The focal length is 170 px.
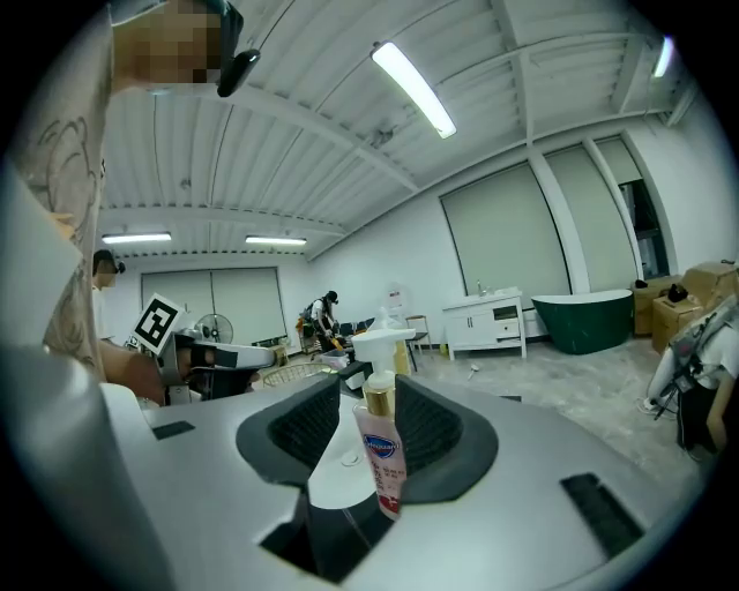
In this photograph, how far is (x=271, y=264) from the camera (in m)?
4.54

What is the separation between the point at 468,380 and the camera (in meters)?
1.63

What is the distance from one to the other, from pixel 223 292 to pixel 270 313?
1.35 meters

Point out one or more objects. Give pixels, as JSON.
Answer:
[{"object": "bottle", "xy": [379, 444]}]

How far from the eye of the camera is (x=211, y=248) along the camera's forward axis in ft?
10.65

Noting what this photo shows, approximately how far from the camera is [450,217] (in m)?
2.66

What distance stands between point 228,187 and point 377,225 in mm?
2784

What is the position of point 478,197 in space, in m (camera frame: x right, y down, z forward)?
(1.736, -1.510, 2.318)

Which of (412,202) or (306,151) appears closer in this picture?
(306,151)

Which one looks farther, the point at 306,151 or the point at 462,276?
the point at 462,276

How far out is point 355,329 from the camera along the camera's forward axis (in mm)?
4059

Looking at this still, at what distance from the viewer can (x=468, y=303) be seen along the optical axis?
2.05 meters

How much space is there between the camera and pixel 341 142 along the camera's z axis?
1.51 m

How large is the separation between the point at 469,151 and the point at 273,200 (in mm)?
3175

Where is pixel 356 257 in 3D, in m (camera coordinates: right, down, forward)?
(-0.317, -0.816, 4.049)

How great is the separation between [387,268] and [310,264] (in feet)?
9.66

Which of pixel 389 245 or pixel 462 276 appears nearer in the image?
pixel 462 276

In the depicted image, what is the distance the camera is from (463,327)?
2.11 m
